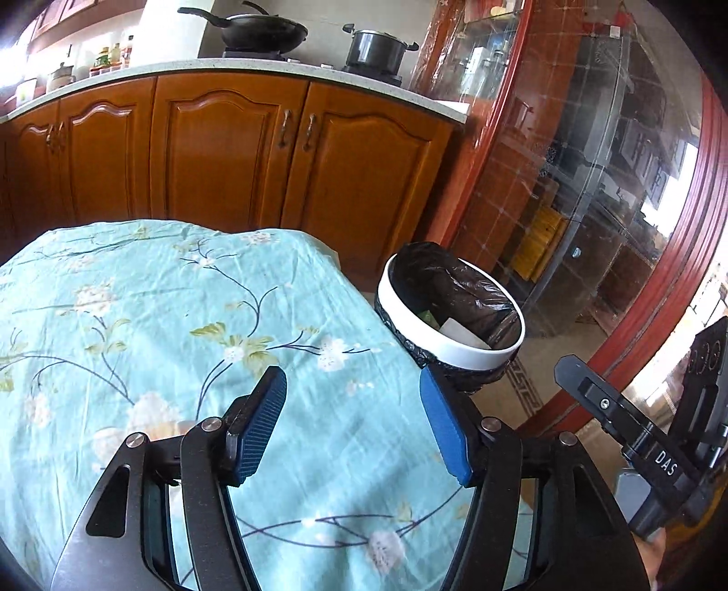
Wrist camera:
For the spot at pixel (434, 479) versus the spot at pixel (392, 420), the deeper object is the spot at pixel (392, 420).
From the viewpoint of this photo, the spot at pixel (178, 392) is 17.6 centimetres away.
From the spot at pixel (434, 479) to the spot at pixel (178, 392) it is 20.2 centimetres.
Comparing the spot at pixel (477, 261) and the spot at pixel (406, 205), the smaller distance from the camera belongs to the spot at pixel (477, 261).
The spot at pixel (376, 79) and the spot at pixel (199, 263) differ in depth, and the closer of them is the spot at pixel (199, 263).
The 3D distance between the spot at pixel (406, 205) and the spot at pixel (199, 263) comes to 72.1 centimetres.
